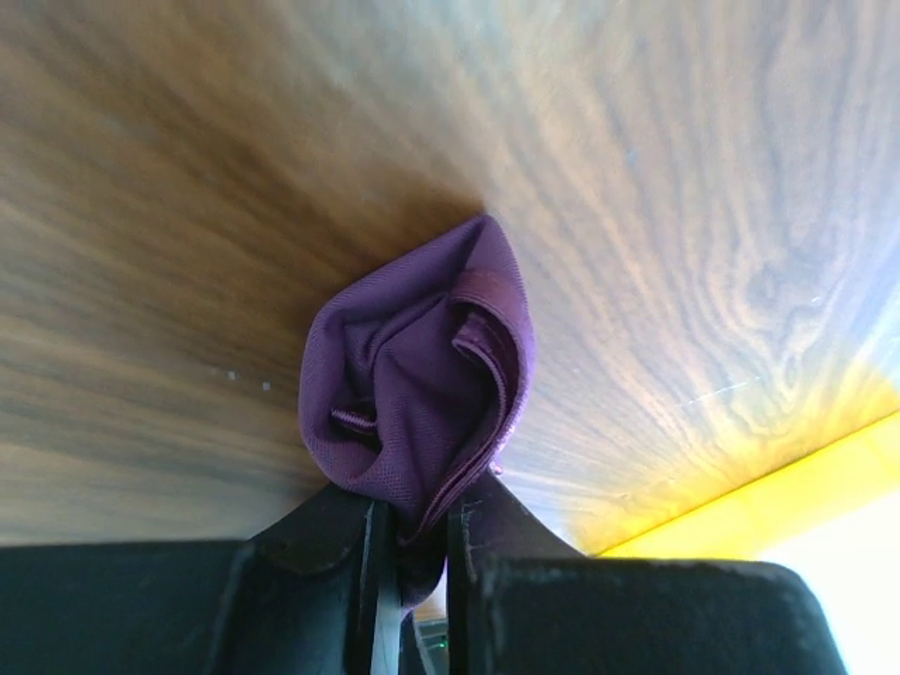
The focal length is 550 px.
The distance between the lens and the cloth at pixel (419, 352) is 11.4 centimetres.
